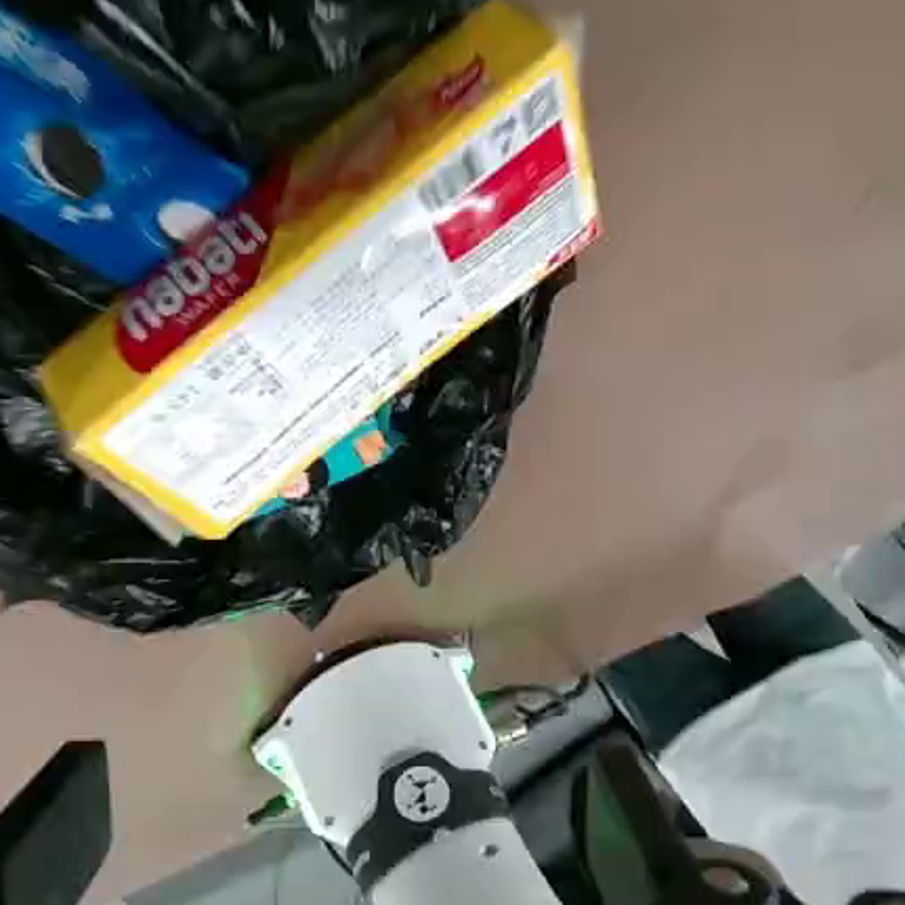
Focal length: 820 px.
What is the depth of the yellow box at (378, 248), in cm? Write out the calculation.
True size: about 20.0 cm
Edges: (96, 475), (576, 90)
Size in pixels = sqrt((576 - 96)^2 + (475 - 90)^2) = 615 px
Depth = focal length * true size / size in pixels = 820 * 20.0 / 615 = 26.7 cm
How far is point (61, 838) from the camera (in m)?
0.120
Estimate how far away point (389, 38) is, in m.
0.232
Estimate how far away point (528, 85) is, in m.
0.248
